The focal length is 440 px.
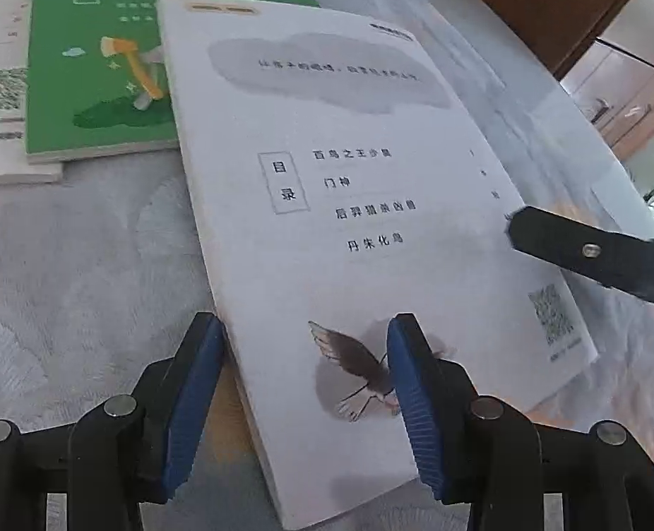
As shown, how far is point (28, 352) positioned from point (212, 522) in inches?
2.62

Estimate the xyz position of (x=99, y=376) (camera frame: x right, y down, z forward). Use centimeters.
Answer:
(-6.0, 3.1, 10.3)

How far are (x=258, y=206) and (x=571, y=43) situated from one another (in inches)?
15.91

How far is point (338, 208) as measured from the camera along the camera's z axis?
0.151m

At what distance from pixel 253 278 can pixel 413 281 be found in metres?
0.058

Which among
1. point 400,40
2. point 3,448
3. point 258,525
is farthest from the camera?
point 400,40

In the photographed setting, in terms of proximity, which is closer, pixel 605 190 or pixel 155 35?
pixel 155 35

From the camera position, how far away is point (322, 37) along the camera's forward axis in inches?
7.69

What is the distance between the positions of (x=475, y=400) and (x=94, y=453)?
73 mm

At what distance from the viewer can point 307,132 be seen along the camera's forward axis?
0.162 metres

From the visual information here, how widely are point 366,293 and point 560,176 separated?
18.4 cm

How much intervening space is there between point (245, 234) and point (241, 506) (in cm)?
8.1

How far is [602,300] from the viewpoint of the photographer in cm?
20.2

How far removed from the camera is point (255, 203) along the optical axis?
139 mm

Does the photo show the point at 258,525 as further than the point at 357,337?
No

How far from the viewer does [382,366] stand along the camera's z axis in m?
0.134

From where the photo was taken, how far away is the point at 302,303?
0.432ft

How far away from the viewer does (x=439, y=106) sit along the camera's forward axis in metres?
0.209

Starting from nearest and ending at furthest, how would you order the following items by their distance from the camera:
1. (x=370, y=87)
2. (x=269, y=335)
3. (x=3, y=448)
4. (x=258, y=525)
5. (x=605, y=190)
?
(x=3, y=448) < (x=258, y=525) < (x=269, y=335) < (x=370, y=87) < (x=605, y=190)

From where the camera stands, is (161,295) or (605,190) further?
(605,190)

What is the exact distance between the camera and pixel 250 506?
4.05 inches

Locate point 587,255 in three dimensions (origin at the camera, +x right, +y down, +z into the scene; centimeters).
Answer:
(9.9, -0.1, 14.4)

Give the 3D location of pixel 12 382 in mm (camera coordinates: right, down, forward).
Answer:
(-82, 34, 91)
